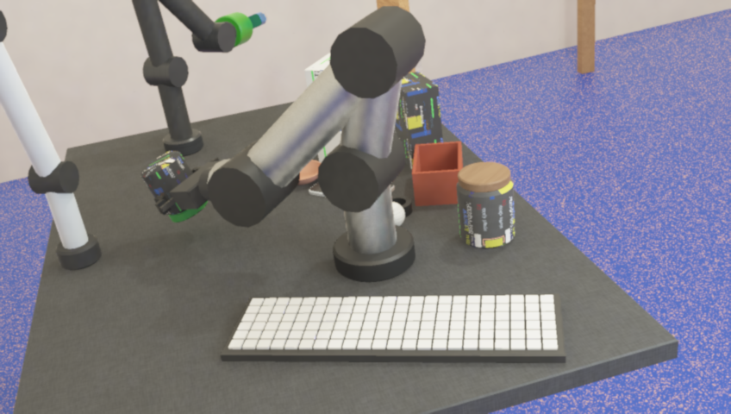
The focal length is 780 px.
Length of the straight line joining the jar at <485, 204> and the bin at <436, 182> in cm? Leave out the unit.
18.1

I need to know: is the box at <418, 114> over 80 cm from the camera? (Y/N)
Y

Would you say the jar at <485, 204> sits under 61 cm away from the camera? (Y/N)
N

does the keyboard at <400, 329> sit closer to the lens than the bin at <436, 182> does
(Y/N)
Y

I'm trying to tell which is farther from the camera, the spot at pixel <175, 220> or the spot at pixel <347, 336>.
spot at pixel <175, 220>

